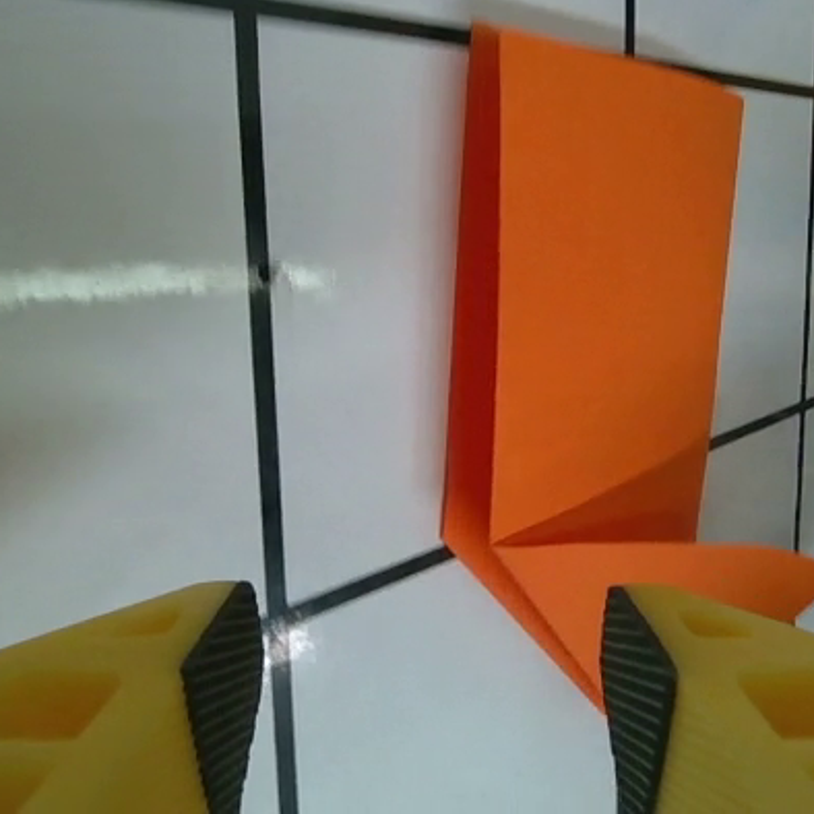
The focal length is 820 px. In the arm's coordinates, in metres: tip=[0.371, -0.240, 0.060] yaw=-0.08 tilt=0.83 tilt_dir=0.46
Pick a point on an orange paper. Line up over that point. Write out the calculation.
Orange paper: pixel (600, 158)
Going straight down, the gripper lands at: (221, 521)
Gap right in the image ≈ 0.088 m
Gap up in the image ≈ 0.063 m
Image right, in the arm's axes = (cos(yaw), sin(yaw)) = (cos(-0.08), sin(-0.08)) = (0.997, -0.080)
Image up, in the arm's axes = (-sin(yaw), cos(yaw)) = (0.080, 0.997)
Move = gap right · image right + gap up · image up = 0.088 · (0.997, -0.080) + 0.063 · (0.080, 0.997) = (0.093, 0.056) m
New position = tip + move = (0.371, -0.240) + (0.093, 0.056) = (0.464, -0.184) m
Distance to move = √(0.093² + 0.056²) = 0.109 m
Lined up before the move (within 0.02 m)? 0.109 ≥ 0.02, so no
